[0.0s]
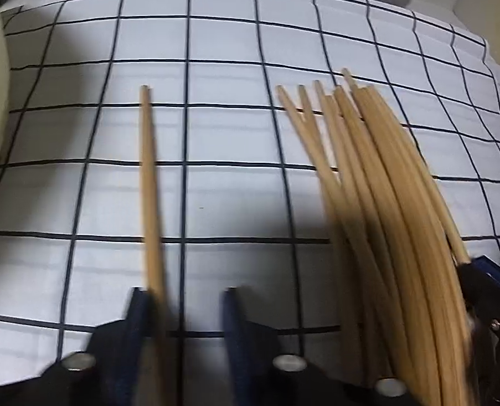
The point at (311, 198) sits 159 mm from the camera.
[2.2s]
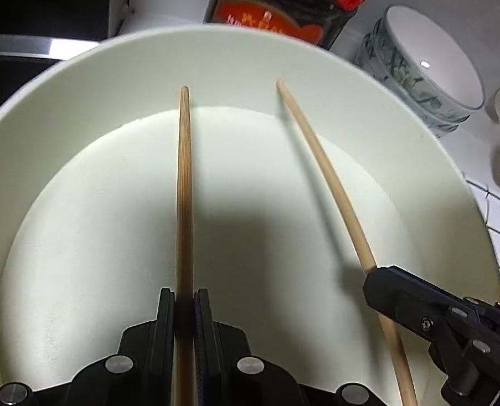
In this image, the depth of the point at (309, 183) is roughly 212 mm.
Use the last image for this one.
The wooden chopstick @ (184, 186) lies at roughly 163 mm from the camera.
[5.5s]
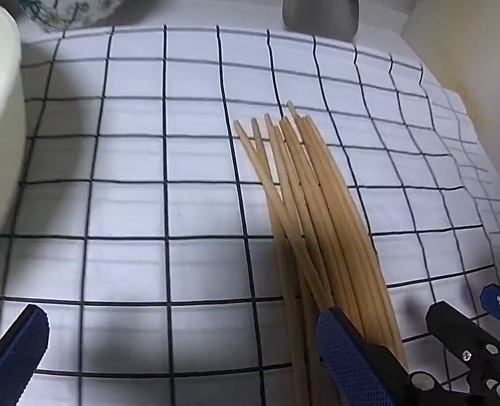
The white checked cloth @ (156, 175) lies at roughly 211 mm from the camera.
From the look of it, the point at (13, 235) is 164 mm from the camera.
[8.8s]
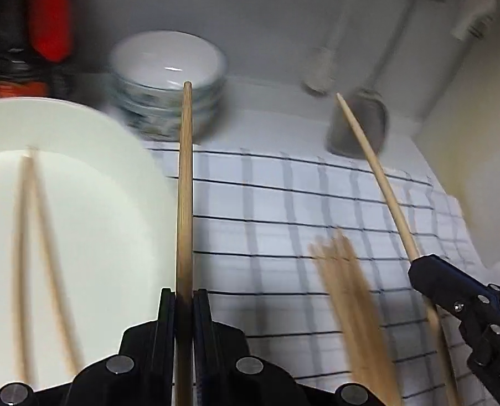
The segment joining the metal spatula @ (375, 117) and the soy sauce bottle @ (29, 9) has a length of 413 mm.
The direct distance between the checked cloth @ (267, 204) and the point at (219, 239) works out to 68 mm.
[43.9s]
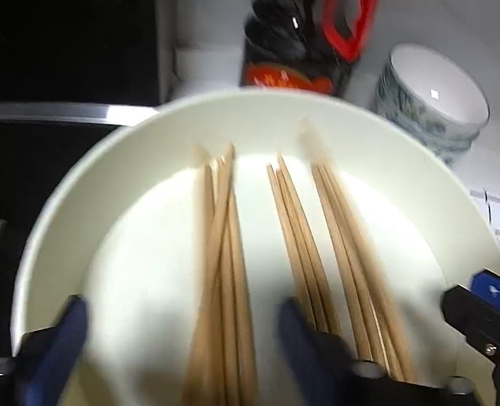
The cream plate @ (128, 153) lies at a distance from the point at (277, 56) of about 135 mm.
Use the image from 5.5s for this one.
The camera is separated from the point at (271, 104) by 274 mm.
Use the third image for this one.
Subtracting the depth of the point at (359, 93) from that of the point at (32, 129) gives -106 mm.
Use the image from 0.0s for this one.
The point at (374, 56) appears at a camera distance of 227 mm.
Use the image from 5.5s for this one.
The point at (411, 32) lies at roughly 434 mm from the camera.
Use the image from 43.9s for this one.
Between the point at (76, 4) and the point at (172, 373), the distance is 280 mm.
